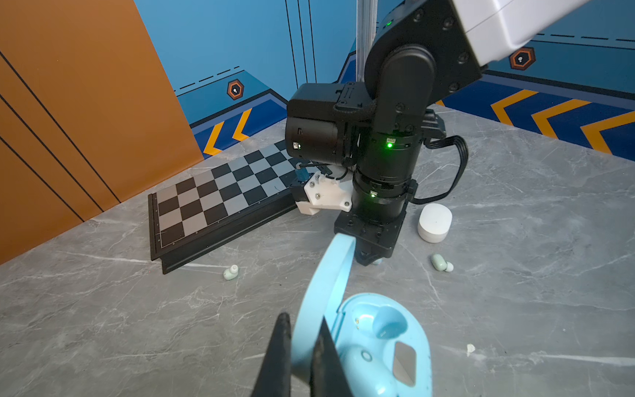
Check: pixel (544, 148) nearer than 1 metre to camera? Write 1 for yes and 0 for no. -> 1
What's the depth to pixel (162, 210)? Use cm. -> 42.1 centimetres
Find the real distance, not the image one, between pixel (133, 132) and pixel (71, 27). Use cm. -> 18.1 centimetres
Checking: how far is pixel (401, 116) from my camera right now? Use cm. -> 18.3 centimetres
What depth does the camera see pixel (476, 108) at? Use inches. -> 26.0 inches
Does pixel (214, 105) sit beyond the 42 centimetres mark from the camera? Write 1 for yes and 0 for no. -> 1
